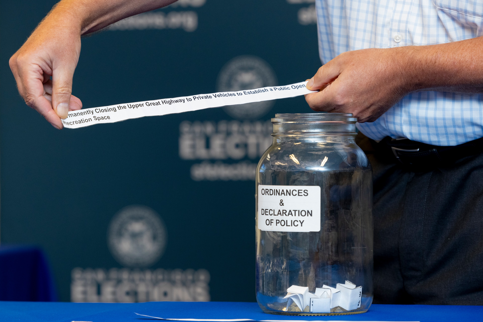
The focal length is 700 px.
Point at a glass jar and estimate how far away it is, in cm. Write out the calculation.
Location: (315, 218)
Endpoints: (313, 113), (315, 314)
Size in the image = sqrt((315 - 313)**2 + (314 - 113)**2) = 201 px
Actual size ~ 25.3 cm
Distance = focal length * actual size / size in the image = 700 * 25.3 / 201 = 88.1 cm
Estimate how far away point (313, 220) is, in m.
0.824
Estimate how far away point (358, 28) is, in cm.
107.4
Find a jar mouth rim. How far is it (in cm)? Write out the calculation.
Location: (314, 117)
Endpoints: (271, 120), (356, 117)
Size in the image = sqrt((356 - 271)**2 + (120 - 117)**2) = 85 px
Actual size ~ 10.7 cm
Distance = focal length * actual size / size in the image = 700 * 10.7 / 85 = 88.1 cm
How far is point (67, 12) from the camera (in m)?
1.021
